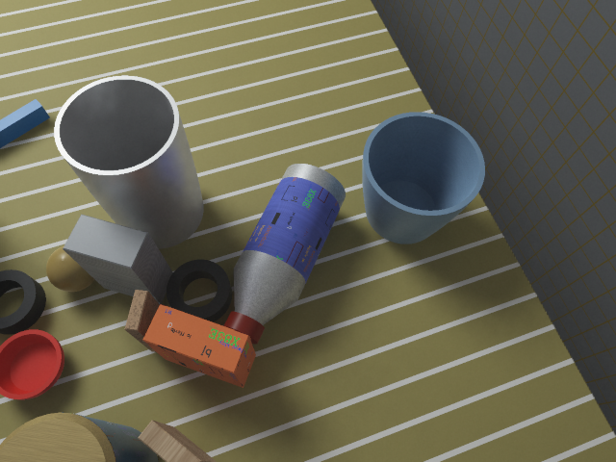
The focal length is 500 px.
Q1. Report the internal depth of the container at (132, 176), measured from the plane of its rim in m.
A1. 0.130 m

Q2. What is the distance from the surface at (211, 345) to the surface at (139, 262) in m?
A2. 0.080 m

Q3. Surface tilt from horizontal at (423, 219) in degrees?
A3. 85 degrees

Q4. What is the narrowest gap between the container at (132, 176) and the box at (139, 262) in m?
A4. 0.014 m

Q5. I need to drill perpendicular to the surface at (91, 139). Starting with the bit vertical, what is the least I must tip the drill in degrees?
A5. 89 degrees

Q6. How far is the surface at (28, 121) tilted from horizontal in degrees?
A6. 89 degrees

